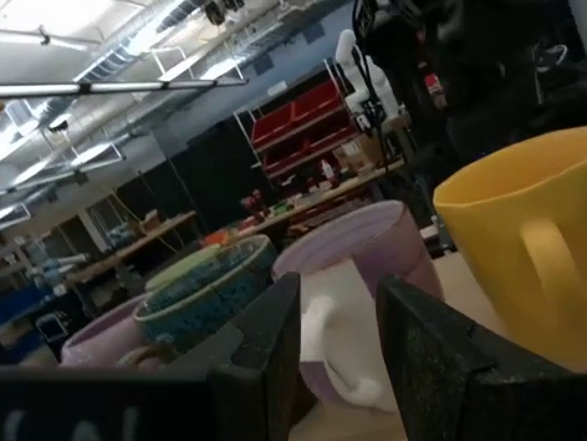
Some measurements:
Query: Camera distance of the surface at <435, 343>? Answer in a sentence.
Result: The photo places the surface at <435, 343> at a depth of 0.068 m.
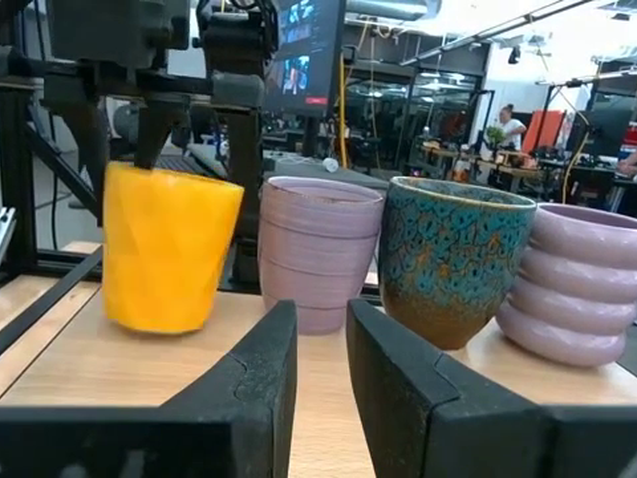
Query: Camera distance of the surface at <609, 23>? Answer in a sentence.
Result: The photo places the surface at <609, 23> at a depth of 4.607 m.
